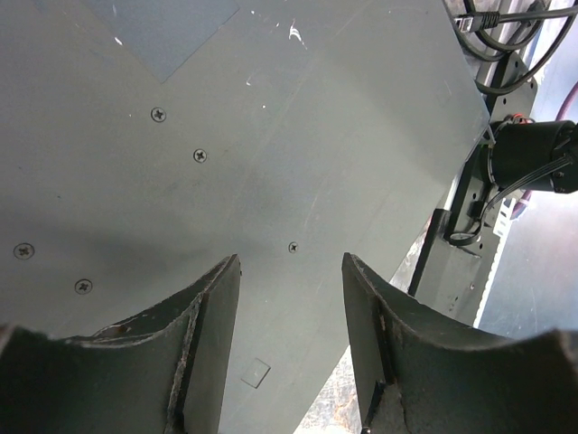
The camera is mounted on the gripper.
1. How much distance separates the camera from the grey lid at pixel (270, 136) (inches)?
The depth is 6.8 in.
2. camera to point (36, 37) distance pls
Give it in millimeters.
Roughly 118 mm.
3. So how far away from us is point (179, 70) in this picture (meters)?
About 0.144 m from the camera.
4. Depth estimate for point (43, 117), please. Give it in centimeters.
12.2 cm, roughly.
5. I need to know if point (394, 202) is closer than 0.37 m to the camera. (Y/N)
Y
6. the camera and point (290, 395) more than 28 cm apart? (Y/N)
N
